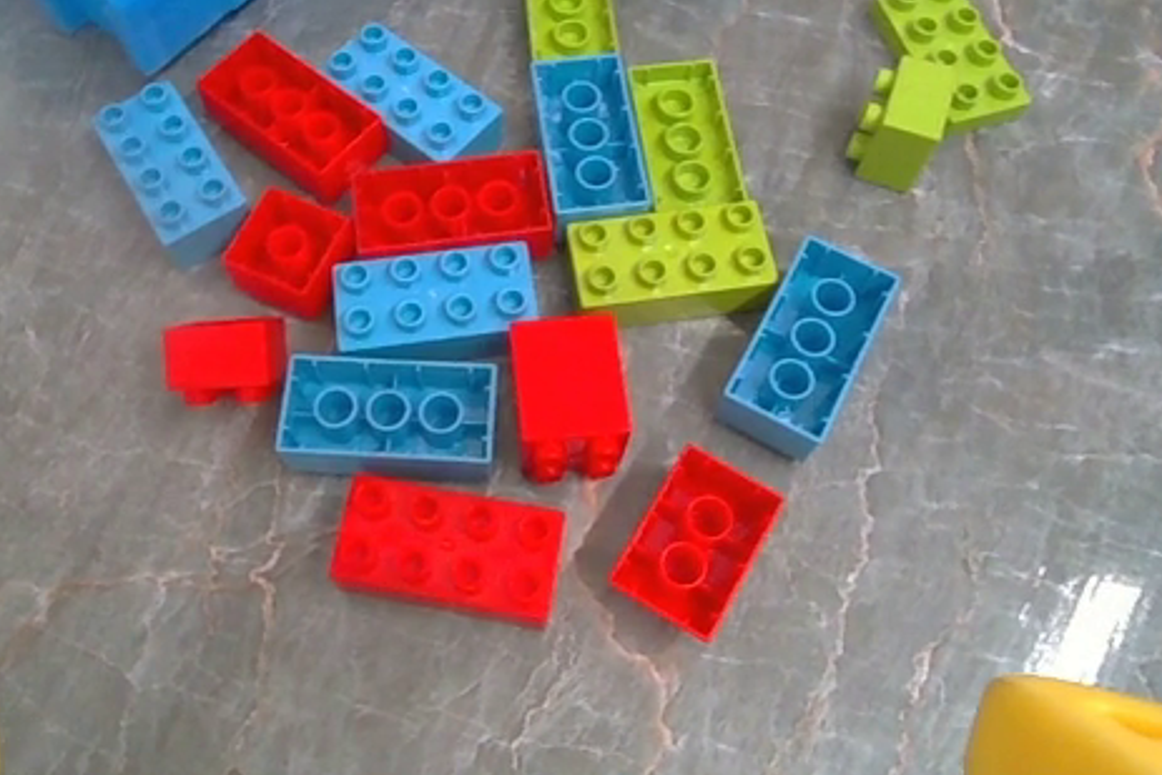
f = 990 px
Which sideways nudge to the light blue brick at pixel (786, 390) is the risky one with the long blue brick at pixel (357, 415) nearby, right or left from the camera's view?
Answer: Left.
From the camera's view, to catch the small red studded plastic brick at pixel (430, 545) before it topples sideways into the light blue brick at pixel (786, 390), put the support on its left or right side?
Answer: Right.
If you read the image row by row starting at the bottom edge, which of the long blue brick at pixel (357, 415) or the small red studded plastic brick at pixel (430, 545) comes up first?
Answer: The small red studded plastic brick.
